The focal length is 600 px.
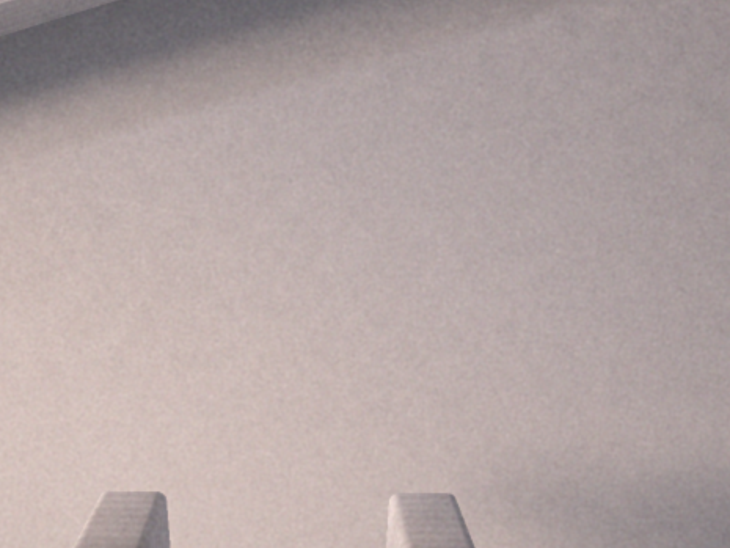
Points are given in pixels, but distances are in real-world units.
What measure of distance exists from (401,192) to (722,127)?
5.9cm

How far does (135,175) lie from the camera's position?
0.375 feet

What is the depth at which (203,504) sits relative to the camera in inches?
5.27

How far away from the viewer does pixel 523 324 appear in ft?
0.416

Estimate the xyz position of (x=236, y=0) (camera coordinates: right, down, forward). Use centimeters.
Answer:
(-2.3, -4.8, 10.8)

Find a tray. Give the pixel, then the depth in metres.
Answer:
(317, 303), 0.123 metres

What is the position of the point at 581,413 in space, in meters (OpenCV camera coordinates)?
(0.046, 0.030, 0.133)

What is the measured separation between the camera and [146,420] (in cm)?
12.7

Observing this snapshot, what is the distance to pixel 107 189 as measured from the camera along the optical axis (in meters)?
0.115

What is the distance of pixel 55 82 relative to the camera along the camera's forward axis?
0.359 feet

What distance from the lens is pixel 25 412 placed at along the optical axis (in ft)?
0.411

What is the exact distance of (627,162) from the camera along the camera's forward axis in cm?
12.0
